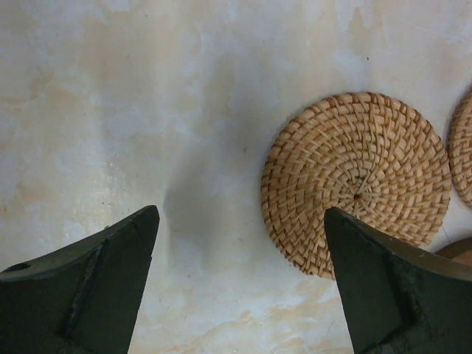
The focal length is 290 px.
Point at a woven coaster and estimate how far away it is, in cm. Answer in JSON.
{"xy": [361, 154], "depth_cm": 15.5}
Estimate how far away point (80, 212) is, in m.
0.161
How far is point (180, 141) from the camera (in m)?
0.156
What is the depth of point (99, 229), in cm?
16.2
